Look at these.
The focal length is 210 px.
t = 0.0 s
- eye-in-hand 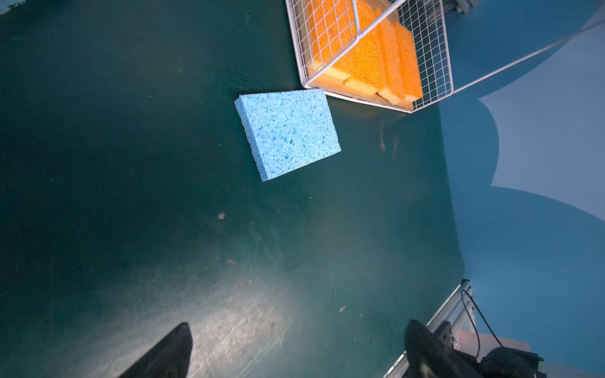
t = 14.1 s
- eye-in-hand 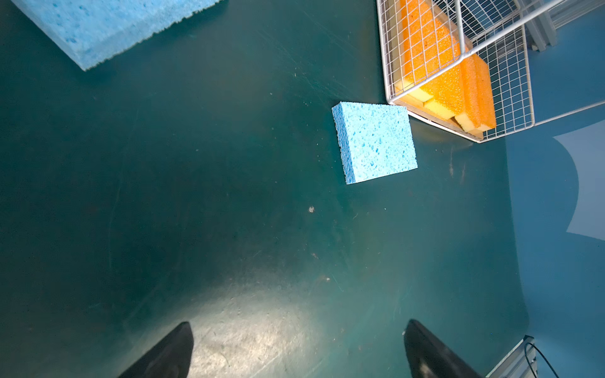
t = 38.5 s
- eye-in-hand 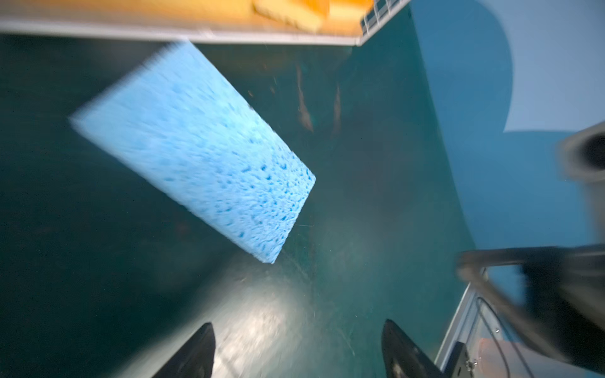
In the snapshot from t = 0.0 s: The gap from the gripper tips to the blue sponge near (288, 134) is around 17 centimeters.
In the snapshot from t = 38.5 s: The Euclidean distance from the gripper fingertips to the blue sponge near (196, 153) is 11 centimeters.
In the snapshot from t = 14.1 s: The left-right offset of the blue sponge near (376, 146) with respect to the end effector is 9 centimeters right.
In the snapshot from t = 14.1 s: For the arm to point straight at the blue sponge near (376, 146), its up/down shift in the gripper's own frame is 4 centimeters up.
